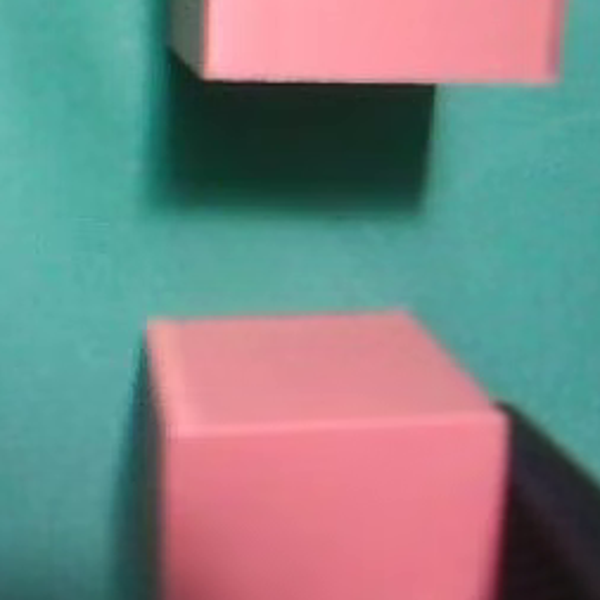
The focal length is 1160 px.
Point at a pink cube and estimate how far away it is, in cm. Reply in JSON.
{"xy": [316, 520], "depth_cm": 10.2}
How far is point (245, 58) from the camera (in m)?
0.094
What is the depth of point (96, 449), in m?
0.129
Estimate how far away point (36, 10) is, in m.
0.119
